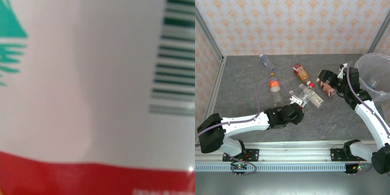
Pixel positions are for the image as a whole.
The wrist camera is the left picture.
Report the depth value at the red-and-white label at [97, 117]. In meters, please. Somewhere near 0.048 meters.
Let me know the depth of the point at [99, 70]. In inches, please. Close to 1.9 inches.
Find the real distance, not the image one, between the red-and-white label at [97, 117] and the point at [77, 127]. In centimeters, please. Around 0.5 centimeters.
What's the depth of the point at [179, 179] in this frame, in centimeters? About 4.9 centimeters.
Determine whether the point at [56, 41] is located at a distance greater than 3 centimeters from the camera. yes
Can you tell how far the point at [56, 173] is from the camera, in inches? It's about 1.9 inches away.
